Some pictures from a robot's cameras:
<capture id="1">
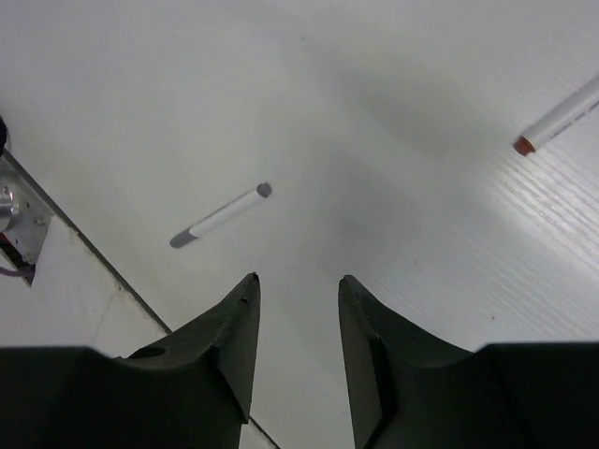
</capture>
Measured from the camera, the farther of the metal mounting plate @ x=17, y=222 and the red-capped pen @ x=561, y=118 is the metal mounting plate.
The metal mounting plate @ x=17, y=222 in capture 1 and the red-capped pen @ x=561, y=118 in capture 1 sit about 0.559m from each other.
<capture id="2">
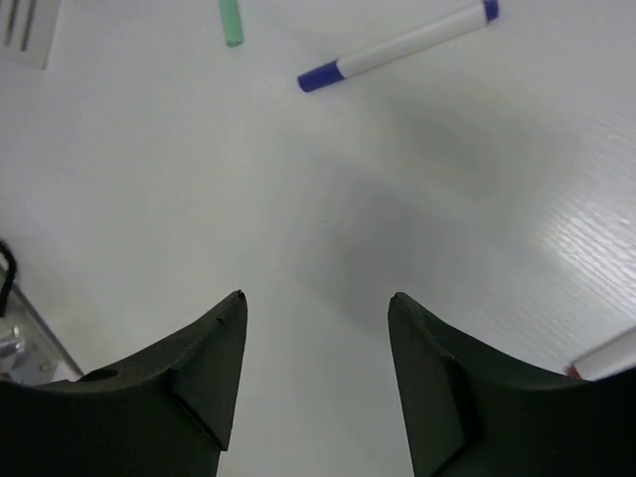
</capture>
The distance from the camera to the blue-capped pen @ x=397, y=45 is 0.233m.
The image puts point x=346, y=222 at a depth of 0.262m.
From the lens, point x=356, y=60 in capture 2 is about 0.245m away.
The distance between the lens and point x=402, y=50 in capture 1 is 0.248m.
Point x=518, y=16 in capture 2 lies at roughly 0.205m from the camera.
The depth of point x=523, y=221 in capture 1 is 0.235m.
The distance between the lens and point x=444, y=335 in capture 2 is 0.099m.
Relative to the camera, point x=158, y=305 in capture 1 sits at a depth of 0.391m.
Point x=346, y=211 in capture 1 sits 0.285m from the camera.
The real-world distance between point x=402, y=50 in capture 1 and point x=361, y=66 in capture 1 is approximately 0.030m.
